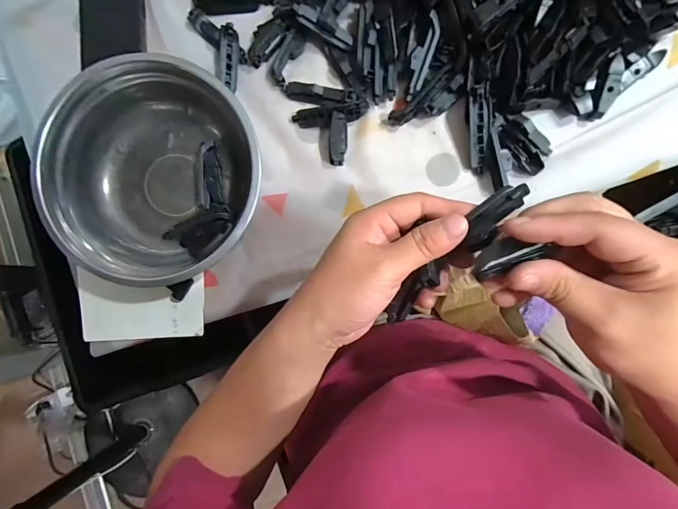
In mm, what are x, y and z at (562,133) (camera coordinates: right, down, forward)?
(207, -112, 339)

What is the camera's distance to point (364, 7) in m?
0.354

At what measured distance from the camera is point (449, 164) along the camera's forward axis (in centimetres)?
35.0

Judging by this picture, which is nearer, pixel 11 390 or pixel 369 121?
pixel 369 121

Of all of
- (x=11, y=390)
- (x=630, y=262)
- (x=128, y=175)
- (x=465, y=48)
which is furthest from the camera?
(x=11, y=390)

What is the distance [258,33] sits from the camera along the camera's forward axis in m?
0.380

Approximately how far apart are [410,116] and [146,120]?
10.54 inches

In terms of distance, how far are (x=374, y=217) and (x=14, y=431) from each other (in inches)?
57.61

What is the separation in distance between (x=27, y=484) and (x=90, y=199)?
4.442 ft

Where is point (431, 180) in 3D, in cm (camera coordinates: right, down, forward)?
(9.0, -7.2, 35.3)

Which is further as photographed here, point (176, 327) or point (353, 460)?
point (176, 327)

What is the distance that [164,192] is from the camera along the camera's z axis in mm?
381

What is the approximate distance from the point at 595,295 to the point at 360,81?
28.3cm

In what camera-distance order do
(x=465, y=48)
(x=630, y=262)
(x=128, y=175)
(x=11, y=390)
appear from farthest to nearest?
(x=11, y=390), (x=128, y=175), (x=465, y=48), (x=630, y=262)

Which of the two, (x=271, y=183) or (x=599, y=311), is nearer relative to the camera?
(x=599, y=311)

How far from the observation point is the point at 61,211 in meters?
0.331

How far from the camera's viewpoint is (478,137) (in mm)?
338

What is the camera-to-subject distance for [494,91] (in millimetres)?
339

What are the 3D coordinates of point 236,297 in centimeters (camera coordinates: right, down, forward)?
(-10.9, 4.6, 37.5)

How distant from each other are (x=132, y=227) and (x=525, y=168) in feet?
1.278

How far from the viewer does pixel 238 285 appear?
374mm

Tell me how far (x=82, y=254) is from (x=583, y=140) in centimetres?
47.3

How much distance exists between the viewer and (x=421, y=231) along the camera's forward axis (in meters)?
0.202
